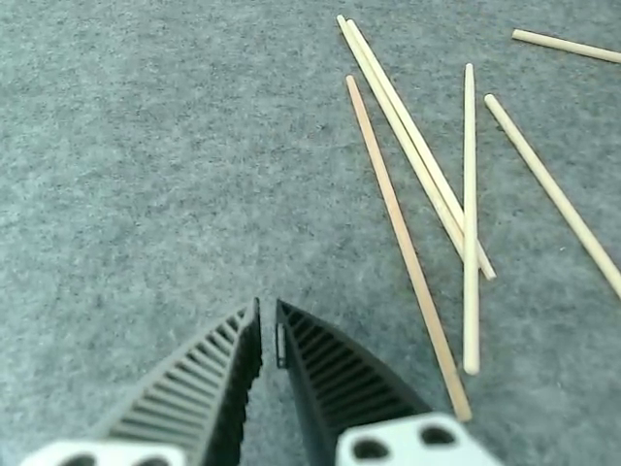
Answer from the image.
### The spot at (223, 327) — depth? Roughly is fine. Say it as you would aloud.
Eleven centimetres.

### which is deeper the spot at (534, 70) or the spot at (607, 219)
The spot at (534, 70).

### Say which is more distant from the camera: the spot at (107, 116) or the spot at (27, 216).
The spot at (107, 116).

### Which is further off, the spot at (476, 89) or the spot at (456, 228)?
The spot at (476, 89).

